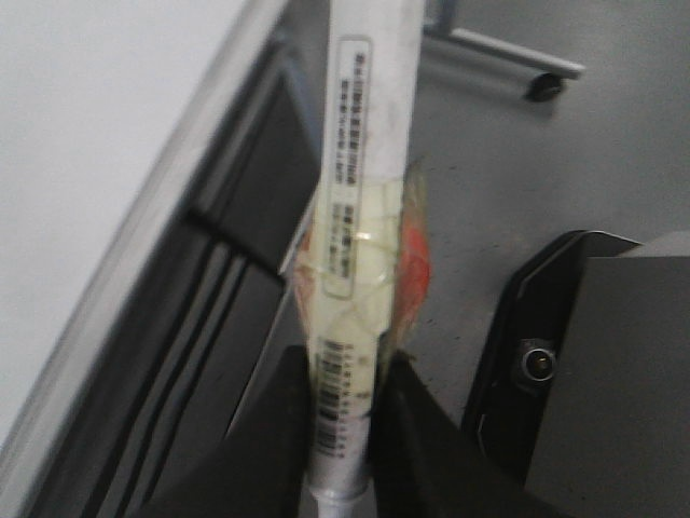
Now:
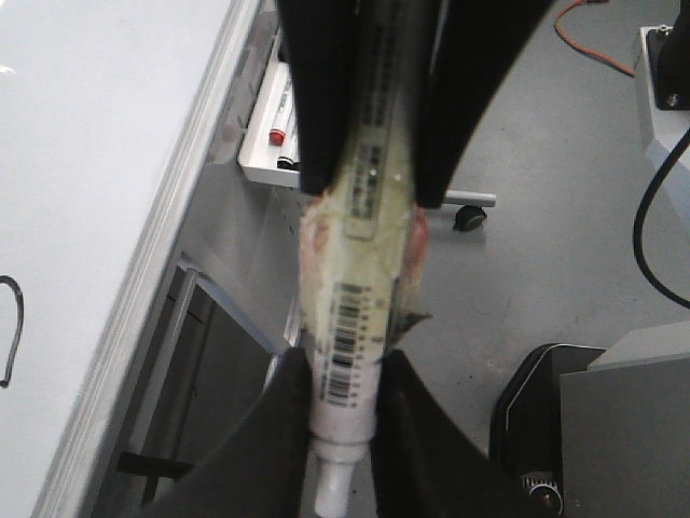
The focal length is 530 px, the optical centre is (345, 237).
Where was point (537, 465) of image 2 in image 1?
[539, 334]
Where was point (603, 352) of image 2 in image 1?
[637, 245]
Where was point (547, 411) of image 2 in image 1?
[564, 289]
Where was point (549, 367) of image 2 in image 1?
[578, 249]
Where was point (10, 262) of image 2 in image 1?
out of view
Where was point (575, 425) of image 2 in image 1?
[590, 305]
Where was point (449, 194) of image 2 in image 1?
[533, 58]
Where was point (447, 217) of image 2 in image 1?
[522, 83]
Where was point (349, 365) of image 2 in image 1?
moved
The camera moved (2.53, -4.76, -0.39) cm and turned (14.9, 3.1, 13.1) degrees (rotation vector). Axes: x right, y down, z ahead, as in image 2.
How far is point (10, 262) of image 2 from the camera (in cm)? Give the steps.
Same point in image 1: out of view, so can't triangulate
Depth by eye ≈ 24.2 cm
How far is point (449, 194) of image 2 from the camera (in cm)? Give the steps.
Same point in image 1: (533, 58)
Lens distortion: small
With the camera's turn undone = (533, 58) rotated by (-14.9, -3.1, -13.1) degrees = (465, 171)
Shift in y = 171 − 194 = -23 px
Pixels from centre = 171 − 237 = -66 px
Depth = (focal length × move down − pixels from centre × move ahead) / shift = (530 × (-4.76) − (-66) × (-0.39)) / (-23) = (-2522.8 − 25.74) / (-23) = -2548.54 / (-23) = 110.8 cm
